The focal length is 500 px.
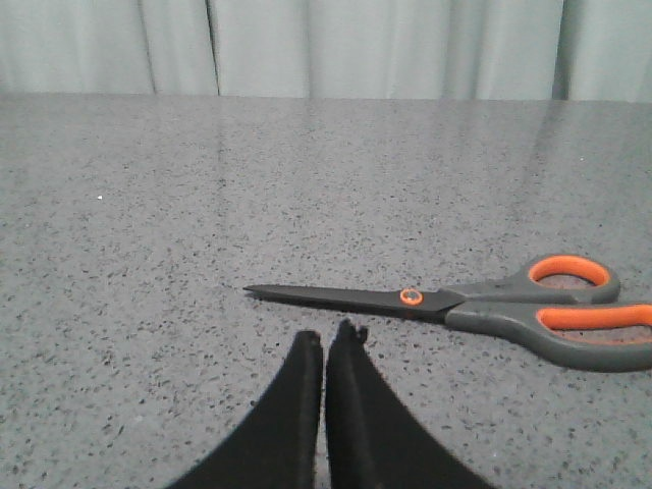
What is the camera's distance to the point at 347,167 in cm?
40.9

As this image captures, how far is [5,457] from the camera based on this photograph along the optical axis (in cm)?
16.9

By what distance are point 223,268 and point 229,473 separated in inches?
8.43

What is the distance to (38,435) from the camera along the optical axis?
177 millimetres

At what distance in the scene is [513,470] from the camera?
6.73 inches

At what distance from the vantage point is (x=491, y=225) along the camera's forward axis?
1.069ft

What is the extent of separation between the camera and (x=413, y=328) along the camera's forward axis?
23.5 centimetres

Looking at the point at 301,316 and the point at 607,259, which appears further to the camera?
the point at 607,259

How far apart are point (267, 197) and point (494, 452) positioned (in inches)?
8.91

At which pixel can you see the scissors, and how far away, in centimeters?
(479, 303), 23.6 centimeters

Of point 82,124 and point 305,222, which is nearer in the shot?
point 305,222

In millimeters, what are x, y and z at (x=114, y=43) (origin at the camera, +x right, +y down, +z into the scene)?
(-229, -195, 546)

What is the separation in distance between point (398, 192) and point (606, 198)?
0.151 meters

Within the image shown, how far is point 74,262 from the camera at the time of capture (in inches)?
10.82

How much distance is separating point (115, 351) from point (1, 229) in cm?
14.8

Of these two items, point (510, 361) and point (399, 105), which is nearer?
point (510, 361)

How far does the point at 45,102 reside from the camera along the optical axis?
54.1 cm

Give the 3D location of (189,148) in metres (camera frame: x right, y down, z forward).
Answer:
(-0.118, -0.066, 0.435)
